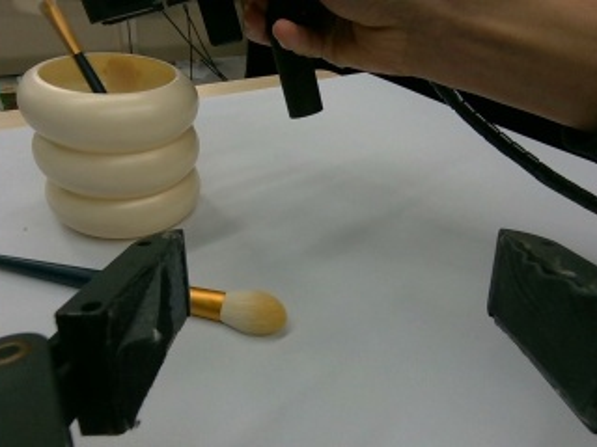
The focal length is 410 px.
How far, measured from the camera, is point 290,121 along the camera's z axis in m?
0.47

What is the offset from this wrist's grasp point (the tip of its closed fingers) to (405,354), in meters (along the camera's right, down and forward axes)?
(0.047, 0.067, 0.112)

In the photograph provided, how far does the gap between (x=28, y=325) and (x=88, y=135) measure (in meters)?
0.10

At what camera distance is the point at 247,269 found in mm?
264

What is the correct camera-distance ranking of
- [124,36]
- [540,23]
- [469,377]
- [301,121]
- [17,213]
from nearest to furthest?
1. [540,23]
2. [469,377]
3. [17,213]
4. [301,121]
5. [124,36]

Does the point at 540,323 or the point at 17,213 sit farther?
the point at 17,213

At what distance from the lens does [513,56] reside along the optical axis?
0.652 feet

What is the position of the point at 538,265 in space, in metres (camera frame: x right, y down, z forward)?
(0.049, 0.009, 0.082)

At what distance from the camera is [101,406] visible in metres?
0.07

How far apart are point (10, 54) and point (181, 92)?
4.546 ft

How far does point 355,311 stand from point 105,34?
1529mm

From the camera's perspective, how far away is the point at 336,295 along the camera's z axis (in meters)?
0.26

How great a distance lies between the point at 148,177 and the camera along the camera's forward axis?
9.66 inches

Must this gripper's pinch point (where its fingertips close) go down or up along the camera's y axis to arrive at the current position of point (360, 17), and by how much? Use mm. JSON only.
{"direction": "up", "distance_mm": 115}

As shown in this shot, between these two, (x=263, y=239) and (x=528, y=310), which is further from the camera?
(x=263, y=239)

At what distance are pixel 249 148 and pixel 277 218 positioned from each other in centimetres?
12.4

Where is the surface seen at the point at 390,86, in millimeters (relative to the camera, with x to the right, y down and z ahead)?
(147, -217, 636)

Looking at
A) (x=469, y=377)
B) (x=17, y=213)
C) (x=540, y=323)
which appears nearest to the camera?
(x=540, y=323)

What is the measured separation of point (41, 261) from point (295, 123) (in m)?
0.31

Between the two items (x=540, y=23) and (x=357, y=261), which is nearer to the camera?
(x=540, y=23)

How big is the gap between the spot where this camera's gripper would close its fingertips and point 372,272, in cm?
17.1

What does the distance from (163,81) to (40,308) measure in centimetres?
16.3

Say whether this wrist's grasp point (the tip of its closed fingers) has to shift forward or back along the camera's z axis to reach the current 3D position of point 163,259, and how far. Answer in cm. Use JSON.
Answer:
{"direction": "back", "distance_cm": 2.9}

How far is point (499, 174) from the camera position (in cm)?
42.8

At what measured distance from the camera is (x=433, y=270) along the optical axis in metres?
0.29

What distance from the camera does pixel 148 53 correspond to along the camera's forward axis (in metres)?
1.53

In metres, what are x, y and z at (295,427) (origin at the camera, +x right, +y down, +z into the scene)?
(-0.001, 0.093, 0.183)
